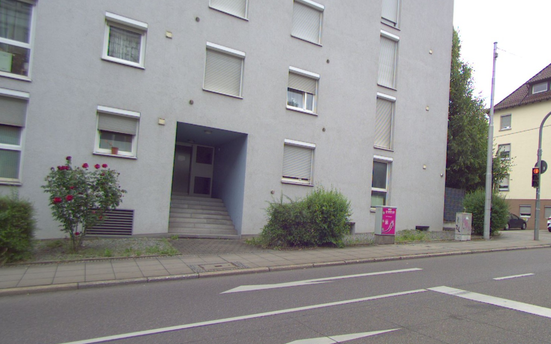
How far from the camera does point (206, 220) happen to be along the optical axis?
1357 centimetres

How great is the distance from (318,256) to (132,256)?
4.61 m

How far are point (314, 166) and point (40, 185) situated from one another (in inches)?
356

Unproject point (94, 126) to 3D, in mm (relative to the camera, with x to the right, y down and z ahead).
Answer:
(-5342, -1295, 11487)

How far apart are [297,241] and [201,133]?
5901mm

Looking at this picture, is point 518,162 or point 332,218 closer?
point 332,218

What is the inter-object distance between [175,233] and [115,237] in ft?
6.07

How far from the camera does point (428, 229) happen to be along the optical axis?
55.5ft

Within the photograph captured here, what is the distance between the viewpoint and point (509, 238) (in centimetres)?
1441

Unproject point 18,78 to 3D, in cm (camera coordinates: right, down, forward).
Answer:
(-689, -240, 1063)

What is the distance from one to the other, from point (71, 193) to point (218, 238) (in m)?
4.44

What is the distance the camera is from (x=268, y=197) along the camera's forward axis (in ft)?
45.0

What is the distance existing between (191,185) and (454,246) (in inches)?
433

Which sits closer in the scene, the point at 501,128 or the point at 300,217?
the point at 300,217

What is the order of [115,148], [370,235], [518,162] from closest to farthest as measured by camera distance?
[115,148], [370,235], [518,162]

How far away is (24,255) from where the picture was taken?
28.0 feet

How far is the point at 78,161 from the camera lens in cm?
1110

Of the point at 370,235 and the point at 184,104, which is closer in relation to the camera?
the point at 184,104

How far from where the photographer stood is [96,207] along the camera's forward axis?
9716mm

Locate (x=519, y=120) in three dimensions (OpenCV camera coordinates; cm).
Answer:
(2333, -476, 3374)

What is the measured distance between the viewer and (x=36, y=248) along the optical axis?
9411 millimetres

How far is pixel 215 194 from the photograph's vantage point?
1593 cm

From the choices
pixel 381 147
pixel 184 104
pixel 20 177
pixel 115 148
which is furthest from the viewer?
pixel 381 147
